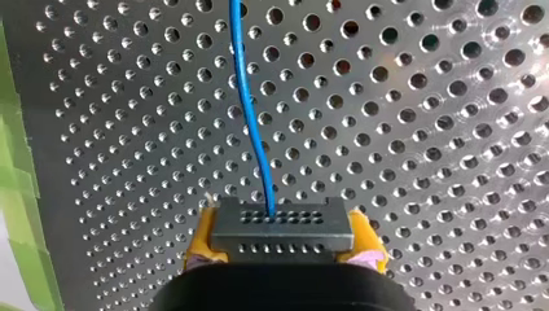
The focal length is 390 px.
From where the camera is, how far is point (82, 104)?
271 mm

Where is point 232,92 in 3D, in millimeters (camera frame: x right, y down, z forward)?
(-27, -45, 238)

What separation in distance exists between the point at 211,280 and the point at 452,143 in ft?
0.600

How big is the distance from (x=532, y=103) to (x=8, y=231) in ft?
1.420

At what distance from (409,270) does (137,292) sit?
0.815 ft

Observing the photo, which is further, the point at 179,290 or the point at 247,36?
the point at 247,36

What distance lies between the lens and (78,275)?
0.381 metres

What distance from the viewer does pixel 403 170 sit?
23.6 cm

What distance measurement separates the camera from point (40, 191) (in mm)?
330

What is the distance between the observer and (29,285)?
1.365 feet

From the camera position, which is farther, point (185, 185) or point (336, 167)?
point (185, 185)

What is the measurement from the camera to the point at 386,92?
21.4 cm

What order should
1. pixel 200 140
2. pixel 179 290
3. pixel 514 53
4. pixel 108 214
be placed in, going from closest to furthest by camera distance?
pixel 179 290 → pixel 514 53 → pixel 200 140 → pixel 108 214

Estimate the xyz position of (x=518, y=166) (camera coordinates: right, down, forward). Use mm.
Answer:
(135, 0, 217)

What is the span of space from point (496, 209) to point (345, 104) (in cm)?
11.1

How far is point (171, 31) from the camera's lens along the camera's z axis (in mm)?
230

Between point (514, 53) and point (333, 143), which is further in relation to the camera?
point (333, 143)

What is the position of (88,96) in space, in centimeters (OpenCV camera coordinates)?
(-12.8, -4.8, 26.6)

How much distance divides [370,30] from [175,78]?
120 millimetres

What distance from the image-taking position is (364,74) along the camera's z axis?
0.212 m

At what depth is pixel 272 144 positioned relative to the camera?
9.81 inches

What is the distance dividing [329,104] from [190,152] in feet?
0.337

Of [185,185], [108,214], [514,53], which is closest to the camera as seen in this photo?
[514,53]
